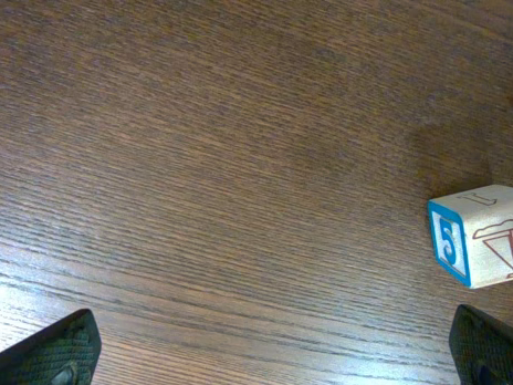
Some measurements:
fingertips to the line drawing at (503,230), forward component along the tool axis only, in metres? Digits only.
0.040
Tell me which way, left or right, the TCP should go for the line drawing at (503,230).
right
